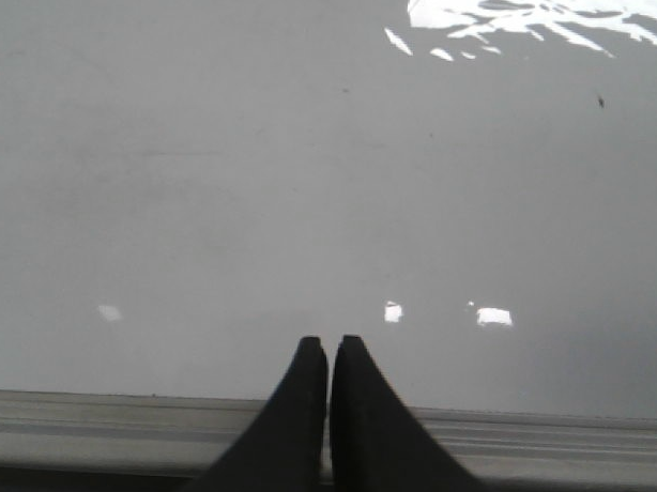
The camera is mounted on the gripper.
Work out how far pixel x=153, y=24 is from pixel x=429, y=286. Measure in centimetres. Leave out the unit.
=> 12.4
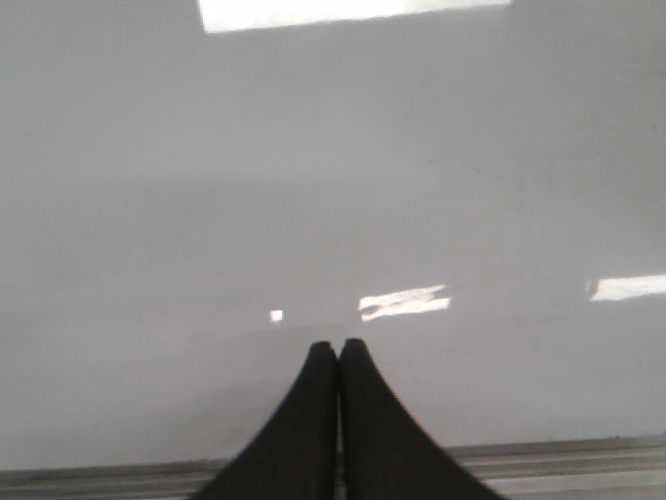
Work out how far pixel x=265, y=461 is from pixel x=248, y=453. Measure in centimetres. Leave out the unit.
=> 0.3
